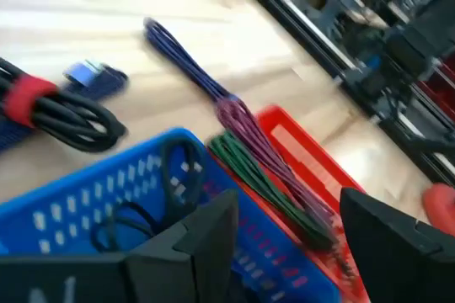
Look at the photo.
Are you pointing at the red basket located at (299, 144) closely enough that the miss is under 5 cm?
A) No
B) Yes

B

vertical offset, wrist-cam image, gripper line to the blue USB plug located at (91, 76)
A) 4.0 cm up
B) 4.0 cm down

A

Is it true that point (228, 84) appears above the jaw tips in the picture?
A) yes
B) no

A

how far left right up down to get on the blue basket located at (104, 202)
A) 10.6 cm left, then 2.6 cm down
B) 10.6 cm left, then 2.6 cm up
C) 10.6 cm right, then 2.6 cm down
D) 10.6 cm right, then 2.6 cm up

A

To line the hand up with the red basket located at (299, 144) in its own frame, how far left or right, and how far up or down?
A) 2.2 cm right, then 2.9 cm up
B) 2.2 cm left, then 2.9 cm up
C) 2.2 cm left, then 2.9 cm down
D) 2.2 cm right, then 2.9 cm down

D

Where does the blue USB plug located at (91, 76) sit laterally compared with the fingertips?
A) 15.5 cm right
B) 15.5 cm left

B

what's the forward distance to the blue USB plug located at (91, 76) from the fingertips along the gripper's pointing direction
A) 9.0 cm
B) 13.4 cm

B

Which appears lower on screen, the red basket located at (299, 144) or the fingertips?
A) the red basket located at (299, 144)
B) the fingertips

B

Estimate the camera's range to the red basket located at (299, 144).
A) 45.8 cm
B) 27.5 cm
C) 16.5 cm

B

